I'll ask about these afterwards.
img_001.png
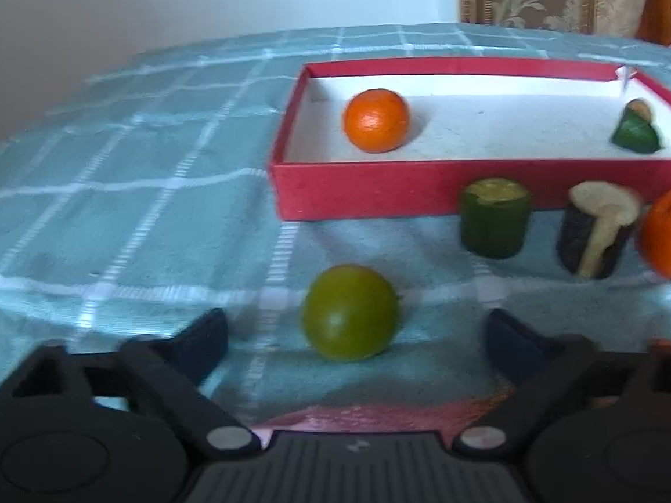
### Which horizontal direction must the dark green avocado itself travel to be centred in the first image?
Left

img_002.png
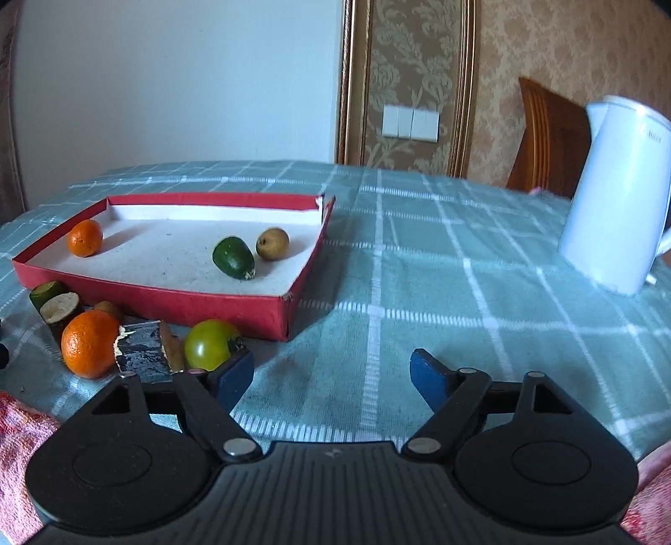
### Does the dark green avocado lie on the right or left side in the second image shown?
Left

